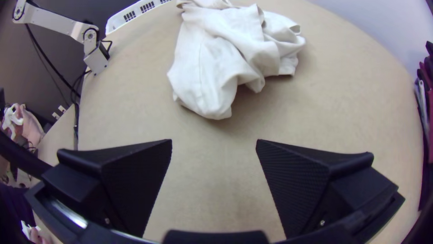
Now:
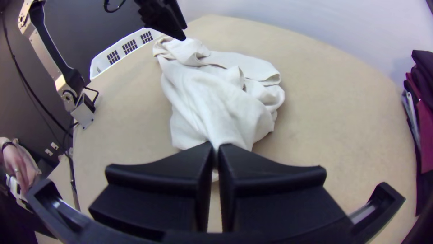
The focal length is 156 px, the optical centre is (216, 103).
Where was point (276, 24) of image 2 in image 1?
out of view
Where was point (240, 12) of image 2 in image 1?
out of view
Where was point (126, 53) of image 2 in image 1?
[143, 12]
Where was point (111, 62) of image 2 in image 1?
[127, 21]
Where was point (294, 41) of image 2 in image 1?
[315, 11]
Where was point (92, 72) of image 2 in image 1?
[108, 29]
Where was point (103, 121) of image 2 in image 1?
[116, 66]
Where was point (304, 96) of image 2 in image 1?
[324, 54]
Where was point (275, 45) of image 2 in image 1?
[297, 11]
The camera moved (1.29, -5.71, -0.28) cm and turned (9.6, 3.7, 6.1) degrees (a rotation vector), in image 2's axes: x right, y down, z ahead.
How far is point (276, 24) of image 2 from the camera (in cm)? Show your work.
Match in image 1: out of view, so can't triangulate
Depth ≈ 53.1 cm
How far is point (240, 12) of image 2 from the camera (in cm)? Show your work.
Match in image 1: out of view, so can't triangulate
Depth ≈ 63.2 cm
